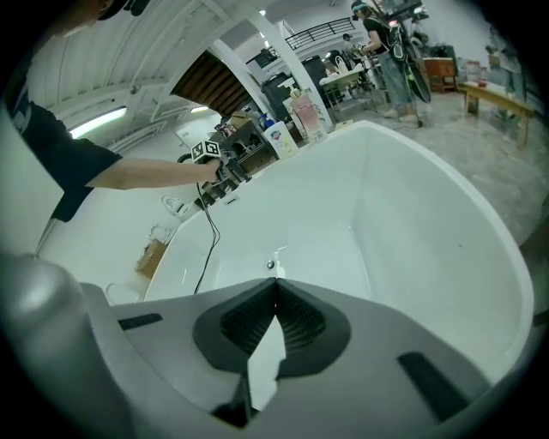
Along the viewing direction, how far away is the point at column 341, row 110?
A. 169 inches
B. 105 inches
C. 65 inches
C. 65 inches
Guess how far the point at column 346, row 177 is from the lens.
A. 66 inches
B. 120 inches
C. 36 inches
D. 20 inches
D. 20 inches
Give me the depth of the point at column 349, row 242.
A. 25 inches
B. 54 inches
A. 25 inches
